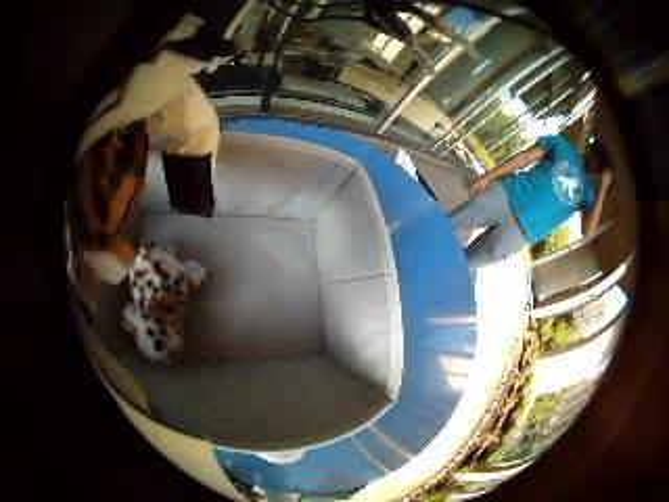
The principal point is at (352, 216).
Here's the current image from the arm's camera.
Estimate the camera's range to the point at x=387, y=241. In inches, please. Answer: It's roughly 5.0 inches from the lens.
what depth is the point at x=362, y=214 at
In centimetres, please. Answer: 14.7 centimetres, roughly.
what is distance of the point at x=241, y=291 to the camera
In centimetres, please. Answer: 17.8 centimetres, roughly.
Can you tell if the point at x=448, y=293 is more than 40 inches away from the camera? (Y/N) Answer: N
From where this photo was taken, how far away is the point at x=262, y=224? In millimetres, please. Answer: Depth: 225 millimetres.
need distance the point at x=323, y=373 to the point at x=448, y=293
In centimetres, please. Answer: Just about 40.0 centimetres.
